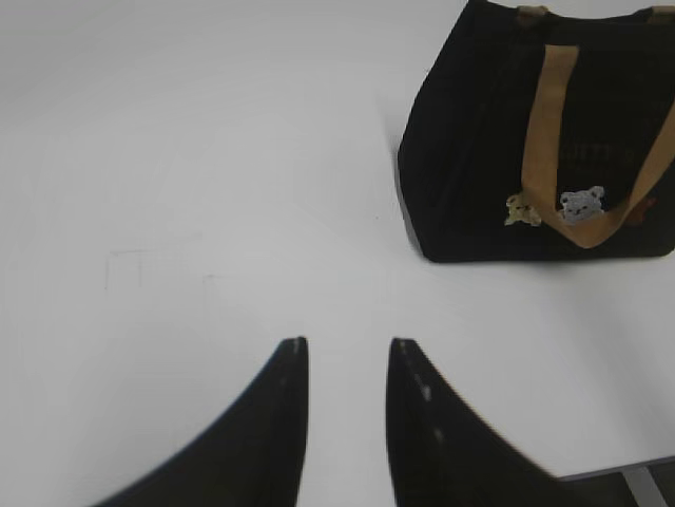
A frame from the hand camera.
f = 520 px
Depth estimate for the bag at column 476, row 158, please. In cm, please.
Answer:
36.3 cm
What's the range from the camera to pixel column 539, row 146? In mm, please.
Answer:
357 mm
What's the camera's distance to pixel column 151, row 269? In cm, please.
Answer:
38.0 cm
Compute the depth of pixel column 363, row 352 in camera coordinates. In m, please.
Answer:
0.352 m
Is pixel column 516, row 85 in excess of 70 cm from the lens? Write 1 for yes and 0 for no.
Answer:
0
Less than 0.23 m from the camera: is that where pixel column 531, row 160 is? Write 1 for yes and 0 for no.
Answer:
0
